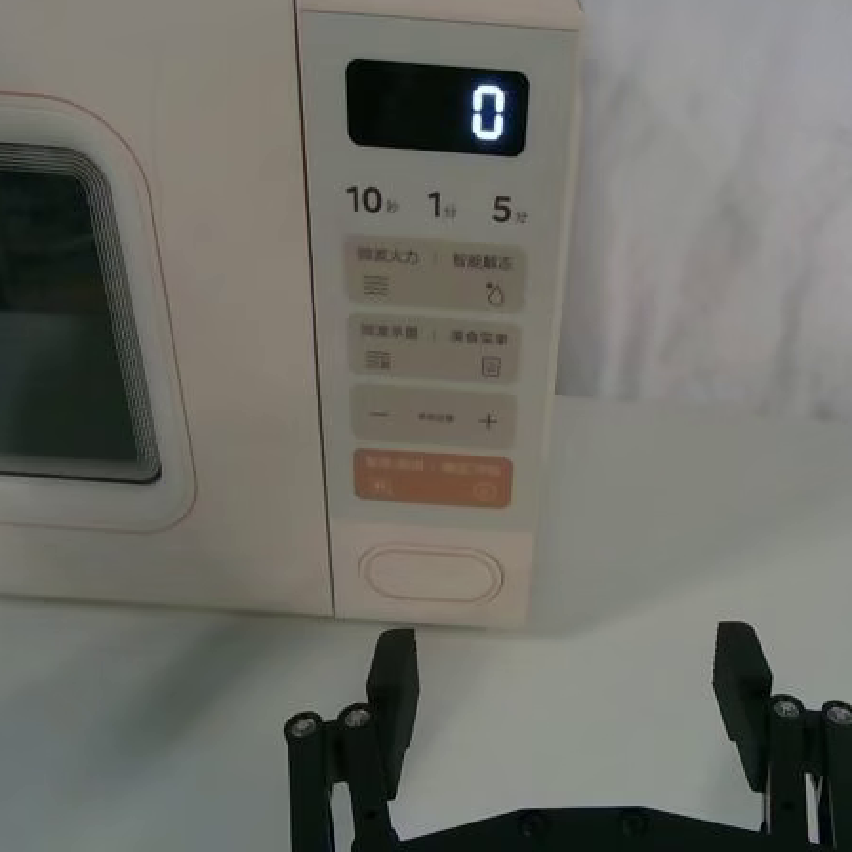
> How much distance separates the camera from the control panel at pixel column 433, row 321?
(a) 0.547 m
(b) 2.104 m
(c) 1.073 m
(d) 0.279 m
d
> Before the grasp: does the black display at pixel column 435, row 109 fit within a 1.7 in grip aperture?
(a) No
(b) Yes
b
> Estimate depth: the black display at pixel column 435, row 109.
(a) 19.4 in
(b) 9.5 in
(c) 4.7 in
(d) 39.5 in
b
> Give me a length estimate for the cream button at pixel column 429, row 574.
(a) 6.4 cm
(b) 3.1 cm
a
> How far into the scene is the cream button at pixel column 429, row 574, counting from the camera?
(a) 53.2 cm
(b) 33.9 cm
b
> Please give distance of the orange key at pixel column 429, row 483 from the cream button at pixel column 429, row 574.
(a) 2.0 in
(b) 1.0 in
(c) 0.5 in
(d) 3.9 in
a
